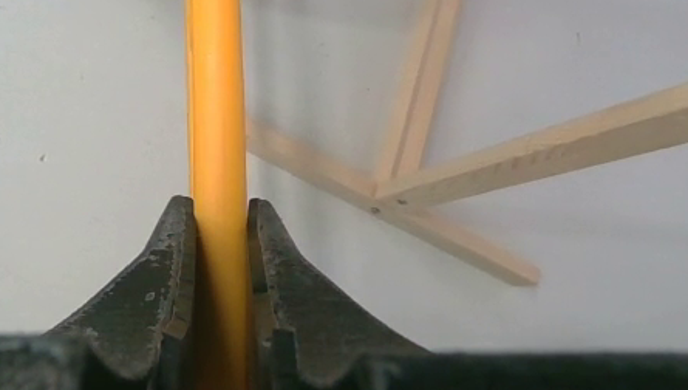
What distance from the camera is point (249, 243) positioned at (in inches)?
4.81

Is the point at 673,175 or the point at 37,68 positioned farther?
the point at 673,175

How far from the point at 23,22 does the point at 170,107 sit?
4.08 inches

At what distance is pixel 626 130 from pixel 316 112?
8.61 inches

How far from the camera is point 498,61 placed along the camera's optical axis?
1.864 feet

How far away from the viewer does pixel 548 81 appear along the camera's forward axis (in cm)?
59.3

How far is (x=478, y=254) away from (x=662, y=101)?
0.767ft

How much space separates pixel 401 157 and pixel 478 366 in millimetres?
459

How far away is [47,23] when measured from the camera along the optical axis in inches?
14.89

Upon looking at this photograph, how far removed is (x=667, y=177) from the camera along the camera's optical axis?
0.647 metres

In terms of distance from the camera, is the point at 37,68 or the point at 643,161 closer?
the point at 37,68

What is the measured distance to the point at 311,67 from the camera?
0.472 m

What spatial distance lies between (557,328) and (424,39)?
0.241 metres

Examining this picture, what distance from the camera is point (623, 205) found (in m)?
0.611

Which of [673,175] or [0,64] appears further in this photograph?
[673,175]

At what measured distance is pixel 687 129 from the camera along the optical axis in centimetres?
28.7

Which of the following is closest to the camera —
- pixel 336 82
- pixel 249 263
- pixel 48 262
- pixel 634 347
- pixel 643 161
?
pixel 249 263

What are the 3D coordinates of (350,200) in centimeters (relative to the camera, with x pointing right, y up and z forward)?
(0.2, -0.3, 46.5)

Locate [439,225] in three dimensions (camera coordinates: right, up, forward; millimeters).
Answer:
(64, -20, 488)

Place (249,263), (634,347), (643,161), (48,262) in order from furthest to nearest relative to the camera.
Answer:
1. (643,161)
2. (634,347)
3. (48,262)
4. (249,263)

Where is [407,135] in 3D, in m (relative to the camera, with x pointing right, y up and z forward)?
(0.044, 0.044, 0.498)

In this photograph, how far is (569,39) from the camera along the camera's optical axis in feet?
2.030

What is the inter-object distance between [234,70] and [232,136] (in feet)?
0.043
